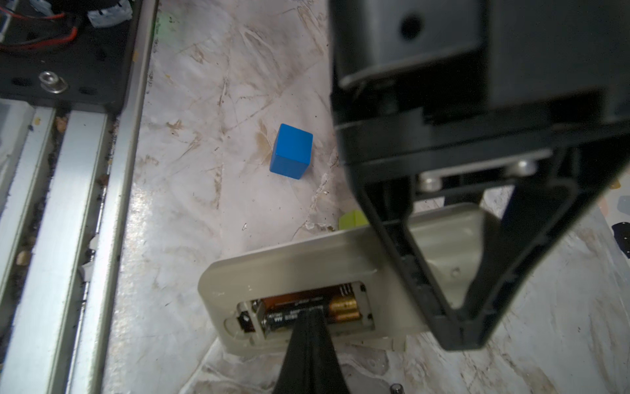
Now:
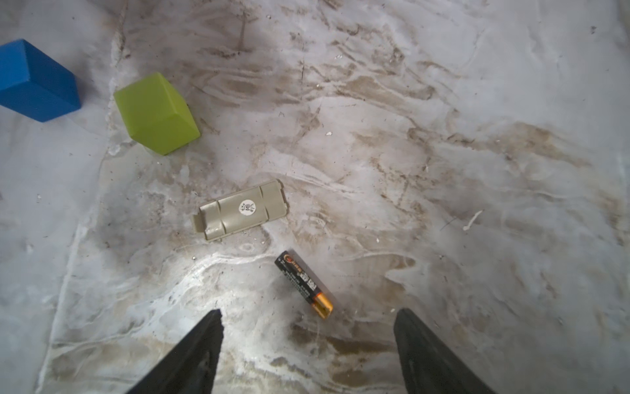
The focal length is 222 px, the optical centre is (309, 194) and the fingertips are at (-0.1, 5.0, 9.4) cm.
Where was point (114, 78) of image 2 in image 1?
[326, 174]
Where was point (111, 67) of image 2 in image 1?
[327, 165]
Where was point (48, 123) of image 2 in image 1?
[273, 174]
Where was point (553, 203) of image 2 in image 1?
out of view
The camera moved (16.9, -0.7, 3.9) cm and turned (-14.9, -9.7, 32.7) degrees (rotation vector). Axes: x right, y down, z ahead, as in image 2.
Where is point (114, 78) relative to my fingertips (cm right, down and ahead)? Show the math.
Match in image 1: (326, 174)
Lens distortion: small
Corrected for the turn = (326, 174) rotated by (14.9, 9.7, -32.7) degrees = (333, 97)
Shift in x = 333 - 114 = 219 px
Pixels from centre = 333 - 309 = 24 px
Depth = (focal length · move right - pixels from centre · move ahead) / shift = (222 · 16.9 - 24 · 3.9) / 219 = (3751.8 - 93.6) / 219 = 3658.2 / 219 = 16.7 cm
Right of the camera ≈ -14.8 cm
Down from the camera ≈ -8.2 cm
Offset = (right, down, depth) - fingertips = (-14.8, -8.2, 16.7) - (-0.1, 5.0, 9.4) = (-14.7, -13.2, 7.3) cm
Is that point where the fingertips would close? no
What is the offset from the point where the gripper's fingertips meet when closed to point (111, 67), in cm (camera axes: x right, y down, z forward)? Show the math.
Match in image 1: (327, 165)
Lens distortion: small
Corrected for the turn = (327, 165) rotated by (14.9, 9.7, -32.7) degrees = (329, 88)
Shift in x = 329 - 111 = 218 px
Pixels from centre = 329 - 309 = 20 px
Depth = (focal length · move right - pixels from centre · move ahead) / shift = (222 · 16.9 - 20 · 3.9) / 218 = (3751.8 - 78) / 218 = 3673.8 / 218 = 16.9 cm
Right of the camera ≈ -15.2 cm
Down from the camera ≈ -9.1 cm
Offset = (right, down, depth) - fingertips = (-15.2, -9.1, 16.9) - (-0.1, 5.0, 9.4) = (-15.1, -14.1, 7.5) cm
Is that point where the fingertips would close? no
